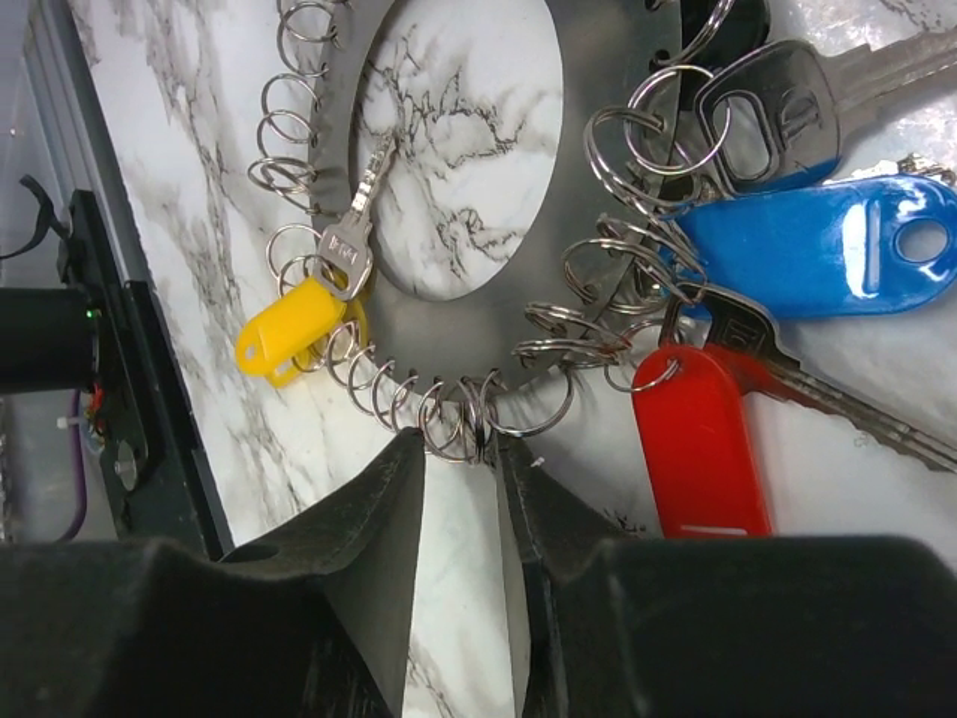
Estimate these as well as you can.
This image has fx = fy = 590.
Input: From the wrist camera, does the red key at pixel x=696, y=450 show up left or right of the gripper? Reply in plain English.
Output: For alignment with the red key at pixel x=696, y=450, the direction of travel is right.
